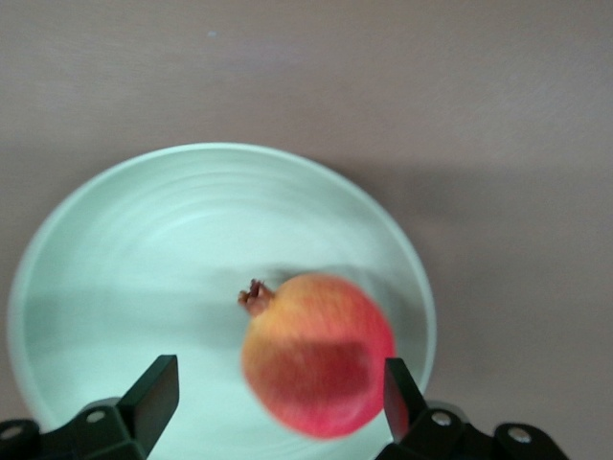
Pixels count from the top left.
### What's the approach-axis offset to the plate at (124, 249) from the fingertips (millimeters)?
roughly 46 millimeters

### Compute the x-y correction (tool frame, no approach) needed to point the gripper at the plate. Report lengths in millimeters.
91 millimeters left, 45 millimeters up

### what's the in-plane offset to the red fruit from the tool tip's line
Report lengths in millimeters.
14 millimeters right, 2 millimeters down

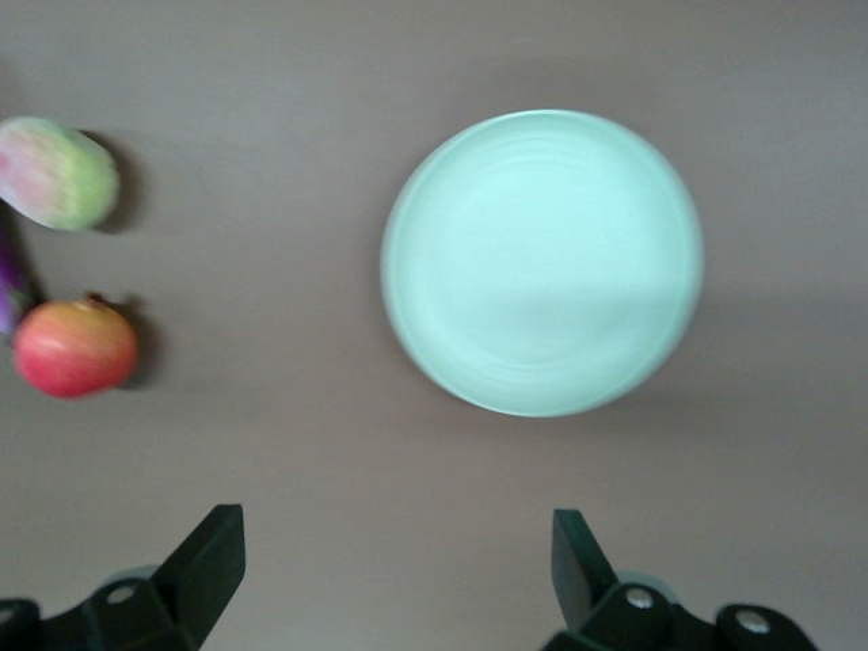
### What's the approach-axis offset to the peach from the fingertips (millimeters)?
roughly 213 millimeters

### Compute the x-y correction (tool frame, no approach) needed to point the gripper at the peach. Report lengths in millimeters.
250 millimeters left, 143 millimeters up

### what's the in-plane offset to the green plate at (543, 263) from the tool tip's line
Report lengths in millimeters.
94 millimeters right, 80 millimeters up

